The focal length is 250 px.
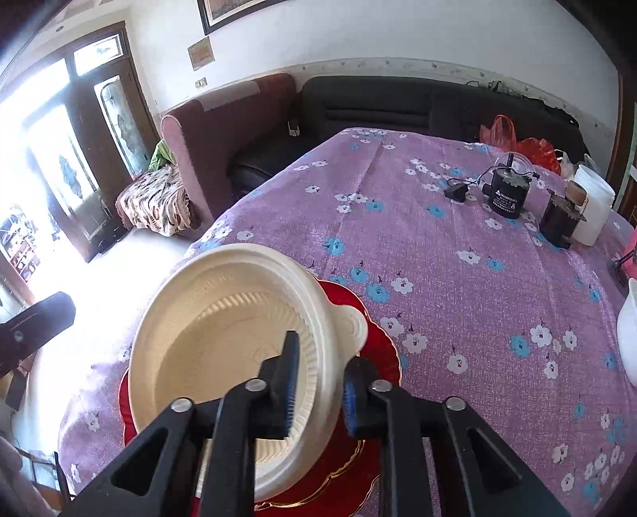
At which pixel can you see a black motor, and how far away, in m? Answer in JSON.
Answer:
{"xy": [508, 191], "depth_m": 0.237}

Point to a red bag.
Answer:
(534, 149)

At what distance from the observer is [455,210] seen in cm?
28.1

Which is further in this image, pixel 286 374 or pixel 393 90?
pixel 393 90

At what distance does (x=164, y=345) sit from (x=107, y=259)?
8.402 ft

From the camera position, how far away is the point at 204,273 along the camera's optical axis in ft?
0.490

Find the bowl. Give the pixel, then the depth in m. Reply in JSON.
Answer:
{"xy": [223, 342], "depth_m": 0.156}

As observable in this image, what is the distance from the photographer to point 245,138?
1.195 metres

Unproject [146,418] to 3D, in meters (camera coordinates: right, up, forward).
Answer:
(-0.106, -0.091, 0.107)

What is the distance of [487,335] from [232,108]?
4.592 ft

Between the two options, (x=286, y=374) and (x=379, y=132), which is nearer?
(x=286, y=374)

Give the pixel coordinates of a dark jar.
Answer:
(559, 219)

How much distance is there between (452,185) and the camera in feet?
1.061

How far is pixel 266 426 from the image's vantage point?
6.3 centimetres

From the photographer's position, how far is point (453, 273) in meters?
0.217

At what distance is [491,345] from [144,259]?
2108 millimetres

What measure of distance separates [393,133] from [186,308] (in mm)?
568

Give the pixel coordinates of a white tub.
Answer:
(593, 207)

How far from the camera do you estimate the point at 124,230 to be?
2015 millimetres

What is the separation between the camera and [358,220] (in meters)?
0.288

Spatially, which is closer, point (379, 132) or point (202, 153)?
point (379, 132)

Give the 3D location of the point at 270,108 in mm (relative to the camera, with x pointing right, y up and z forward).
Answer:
(-276, 1026, 1244)

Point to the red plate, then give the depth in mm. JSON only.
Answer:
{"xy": [378, 354], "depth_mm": 137}
